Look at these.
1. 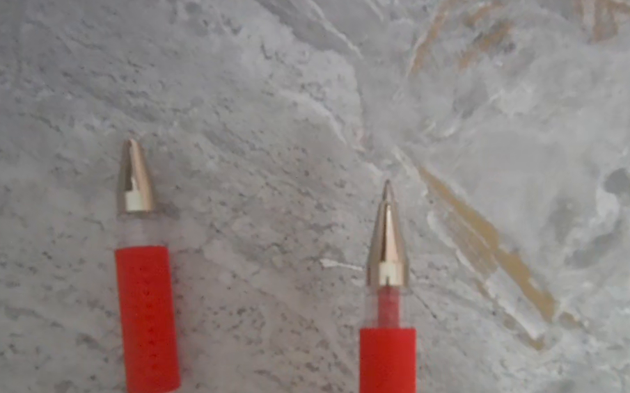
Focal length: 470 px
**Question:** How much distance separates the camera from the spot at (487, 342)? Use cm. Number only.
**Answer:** 10.8

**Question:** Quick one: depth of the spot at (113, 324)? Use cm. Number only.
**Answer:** 11.0

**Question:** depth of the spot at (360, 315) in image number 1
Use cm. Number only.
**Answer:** 10.9

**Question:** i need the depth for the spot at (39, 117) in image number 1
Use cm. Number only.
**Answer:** 11.9

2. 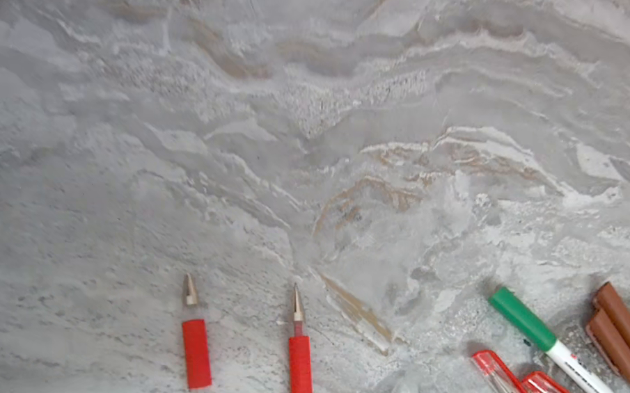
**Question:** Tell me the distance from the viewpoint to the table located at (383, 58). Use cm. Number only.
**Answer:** 30.4

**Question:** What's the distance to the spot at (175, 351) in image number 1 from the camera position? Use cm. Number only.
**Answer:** 10.6

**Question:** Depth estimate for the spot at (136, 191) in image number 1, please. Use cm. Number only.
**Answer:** 10.9

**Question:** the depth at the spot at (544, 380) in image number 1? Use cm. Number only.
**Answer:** 10.6

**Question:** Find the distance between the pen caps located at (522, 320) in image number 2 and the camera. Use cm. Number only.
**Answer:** 23.4

